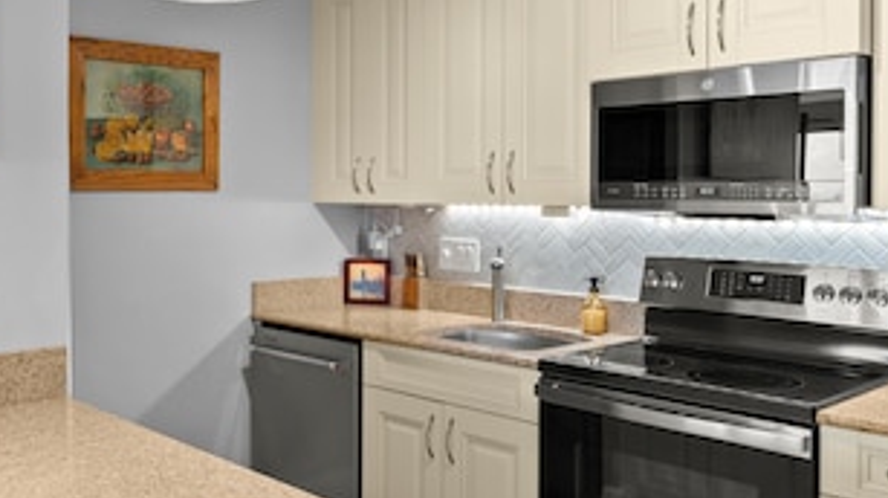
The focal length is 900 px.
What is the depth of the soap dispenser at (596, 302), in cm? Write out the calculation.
Edge pixels: (593, 275), (595, 337)
Physical size ≈ 22.2 cm
Apparent size = √((595 - 593)² + (337 - 275)²) = 62 px
Distance from the camera = focal length × physical size / apparent size = 900 × 22.2 / 62 = 322.3 cm
